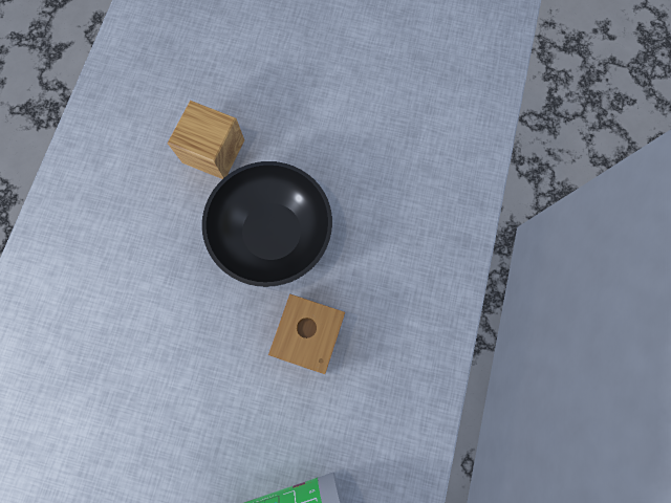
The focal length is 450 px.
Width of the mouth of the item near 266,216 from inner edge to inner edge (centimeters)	12.3
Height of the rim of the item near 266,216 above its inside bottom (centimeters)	3.7
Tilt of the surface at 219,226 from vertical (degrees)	42
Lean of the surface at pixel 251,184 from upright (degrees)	43
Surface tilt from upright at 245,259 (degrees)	56
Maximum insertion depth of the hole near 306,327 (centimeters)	1.6
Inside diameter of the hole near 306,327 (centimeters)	2.0
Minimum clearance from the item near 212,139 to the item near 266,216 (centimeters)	1.5
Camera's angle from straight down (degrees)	12
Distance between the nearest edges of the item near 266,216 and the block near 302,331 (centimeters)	1.1
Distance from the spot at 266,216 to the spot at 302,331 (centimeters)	13.4
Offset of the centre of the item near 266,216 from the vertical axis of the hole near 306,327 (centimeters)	11.3
